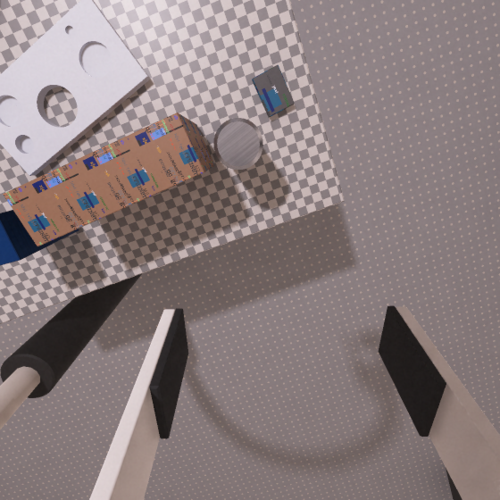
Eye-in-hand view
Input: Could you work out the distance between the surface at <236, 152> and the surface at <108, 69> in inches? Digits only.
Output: 9
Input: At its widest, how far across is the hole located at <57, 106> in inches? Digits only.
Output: 2
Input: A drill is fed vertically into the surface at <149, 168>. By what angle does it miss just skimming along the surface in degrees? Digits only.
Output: 90
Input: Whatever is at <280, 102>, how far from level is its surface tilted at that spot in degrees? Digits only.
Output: 0
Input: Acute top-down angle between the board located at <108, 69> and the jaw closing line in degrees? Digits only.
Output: 35
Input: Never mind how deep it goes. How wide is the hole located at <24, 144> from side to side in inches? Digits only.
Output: 1
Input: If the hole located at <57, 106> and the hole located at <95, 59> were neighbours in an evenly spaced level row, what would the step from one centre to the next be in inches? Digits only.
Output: 3
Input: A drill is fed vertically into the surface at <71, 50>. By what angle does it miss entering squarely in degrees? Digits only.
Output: 0
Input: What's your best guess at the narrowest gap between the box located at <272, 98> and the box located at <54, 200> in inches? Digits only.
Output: 4
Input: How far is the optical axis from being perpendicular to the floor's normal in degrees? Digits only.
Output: 73
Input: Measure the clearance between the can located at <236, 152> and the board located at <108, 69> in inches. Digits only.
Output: 5
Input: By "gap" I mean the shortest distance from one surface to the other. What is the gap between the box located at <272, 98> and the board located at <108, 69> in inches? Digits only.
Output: 5
